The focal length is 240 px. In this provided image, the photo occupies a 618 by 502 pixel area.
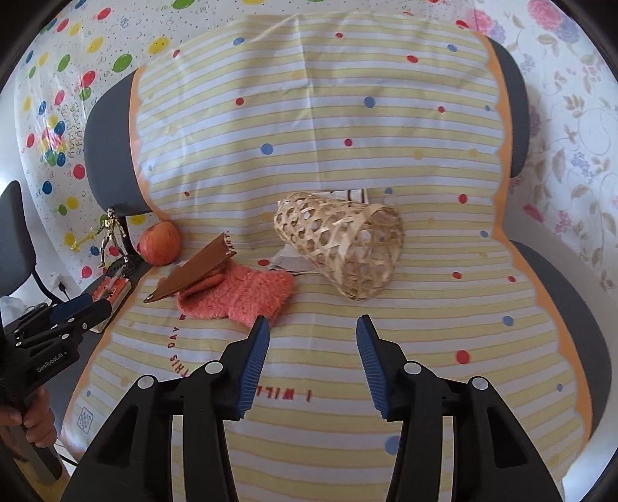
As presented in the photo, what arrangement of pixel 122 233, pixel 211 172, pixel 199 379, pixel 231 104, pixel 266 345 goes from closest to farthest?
1. pixel 199 379
2. pixel 266 345
3. pixel 231 104
4. pixel 211 172
5. pixel 122 233

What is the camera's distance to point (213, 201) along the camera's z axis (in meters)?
0.31

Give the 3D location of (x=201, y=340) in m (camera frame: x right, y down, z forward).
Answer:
(-0.107, 0.075, 0.205)

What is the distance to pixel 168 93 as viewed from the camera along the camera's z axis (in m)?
0.23

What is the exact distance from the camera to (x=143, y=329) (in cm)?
23.0

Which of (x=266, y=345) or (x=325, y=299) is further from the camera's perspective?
(x=325, y=299)

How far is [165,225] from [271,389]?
0.31 metres

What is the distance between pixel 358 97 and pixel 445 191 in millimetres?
175

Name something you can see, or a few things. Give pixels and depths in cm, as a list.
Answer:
- pink knit glove (241, 295): 22.5 cm
- red apple (160, 243): 31.4 cm
- woven bamboo basket (342, 245): 18.4 cm

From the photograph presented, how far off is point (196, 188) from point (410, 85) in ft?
1.05

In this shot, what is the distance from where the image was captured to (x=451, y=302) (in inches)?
8.61

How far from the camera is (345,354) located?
18.5 cm

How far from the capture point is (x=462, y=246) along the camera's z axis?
0.947 ft

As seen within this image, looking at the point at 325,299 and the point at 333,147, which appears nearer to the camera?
the point at 325,299

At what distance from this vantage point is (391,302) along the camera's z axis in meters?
0.23

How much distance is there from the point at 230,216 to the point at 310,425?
282 mm

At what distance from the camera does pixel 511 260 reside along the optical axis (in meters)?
0.25

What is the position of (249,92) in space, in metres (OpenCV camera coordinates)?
(-0.073, -0.201, 0.220)
